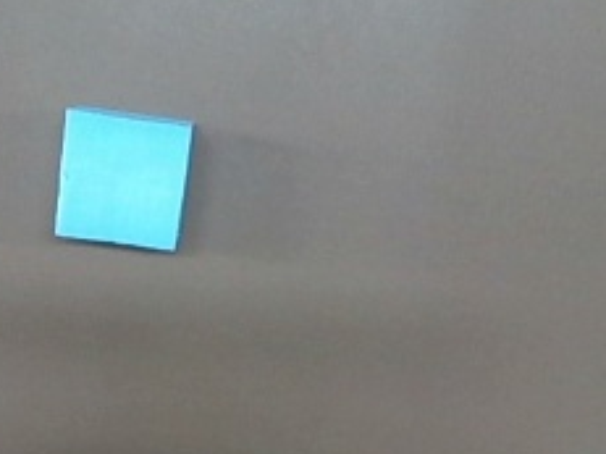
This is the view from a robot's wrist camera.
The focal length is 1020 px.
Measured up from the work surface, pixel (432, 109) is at 0.0 cm.
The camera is 53.7 cm above the work surface.
